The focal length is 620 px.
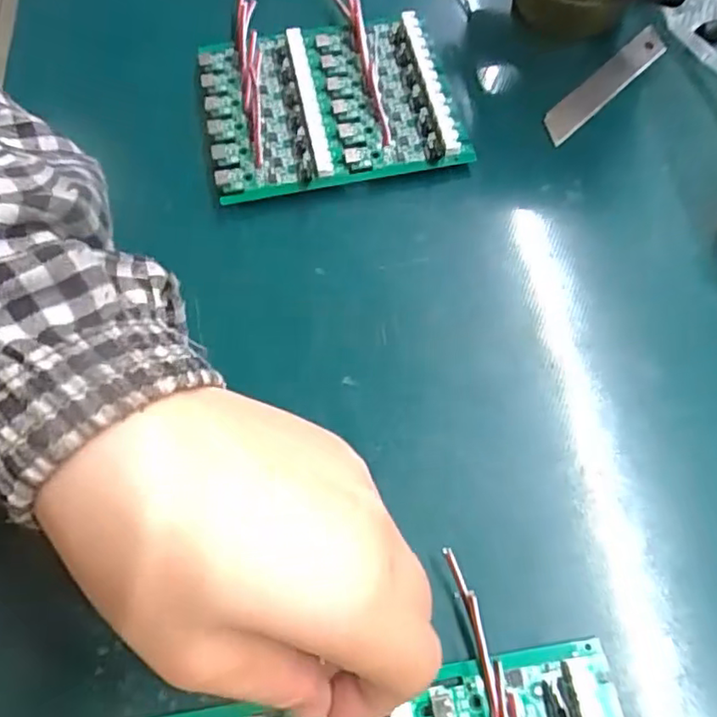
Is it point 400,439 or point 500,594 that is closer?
point 500,594

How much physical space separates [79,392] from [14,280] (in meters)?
0.03

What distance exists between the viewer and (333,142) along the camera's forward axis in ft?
1.00

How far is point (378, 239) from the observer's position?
0.29 meters

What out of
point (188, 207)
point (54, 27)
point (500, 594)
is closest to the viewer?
point (500, 594)

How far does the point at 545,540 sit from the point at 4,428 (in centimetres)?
18.8

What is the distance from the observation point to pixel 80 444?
143mm

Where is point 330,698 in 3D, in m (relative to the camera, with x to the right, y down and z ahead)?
(-0.009, 0.107, 0.194)

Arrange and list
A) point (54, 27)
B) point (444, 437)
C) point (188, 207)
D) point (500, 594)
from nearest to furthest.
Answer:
point (500, 594)
point (444, 437)
point (188, 207)
point (54, 27)

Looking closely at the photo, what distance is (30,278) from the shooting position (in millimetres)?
155

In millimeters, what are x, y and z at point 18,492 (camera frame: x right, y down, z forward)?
(-78, 31, 143)

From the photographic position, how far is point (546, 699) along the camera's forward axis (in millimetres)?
215

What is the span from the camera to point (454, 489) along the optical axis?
0.25 meters

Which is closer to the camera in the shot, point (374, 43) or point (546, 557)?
point (546, 557)

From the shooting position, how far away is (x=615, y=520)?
0.24 metres

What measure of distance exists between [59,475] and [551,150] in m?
0.27

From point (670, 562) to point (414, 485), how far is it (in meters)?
0.10

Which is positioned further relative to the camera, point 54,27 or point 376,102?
point 54,27

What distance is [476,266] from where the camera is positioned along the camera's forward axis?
0.29 meters

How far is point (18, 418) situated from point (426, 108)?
24.2cm

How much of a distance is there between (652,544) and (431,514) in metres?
0.09

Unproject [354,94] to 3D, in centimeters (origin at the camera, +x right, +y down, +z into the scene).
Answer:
(-0.2, -13.6, 31.7)

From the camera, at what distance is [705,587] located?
23.1 cm
